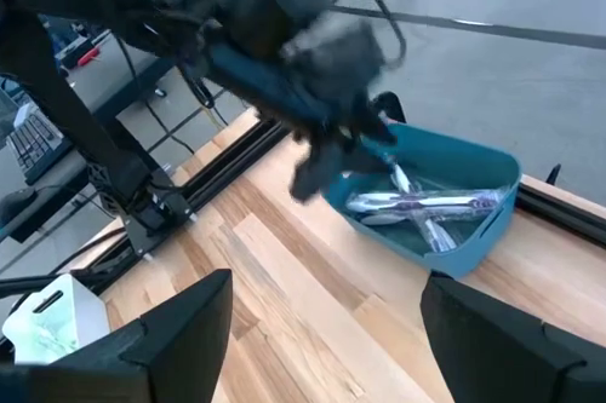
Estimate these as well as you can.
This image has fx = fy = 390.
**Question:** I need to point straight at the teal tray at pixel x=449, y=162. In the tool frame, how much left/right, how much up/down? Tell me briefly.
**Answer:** The gripper should go 18.3cm right and 4.7cm down.

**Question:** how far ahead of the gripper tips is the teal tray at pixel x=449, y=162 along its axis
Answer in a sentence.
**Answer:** Only counting the approach direction, the teal tray is forward of the fingertip plane by 38.3cm.

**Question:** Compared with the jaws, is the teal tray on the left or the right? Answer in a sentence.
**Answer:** In this image, the teal tray sits on the gripper's right.

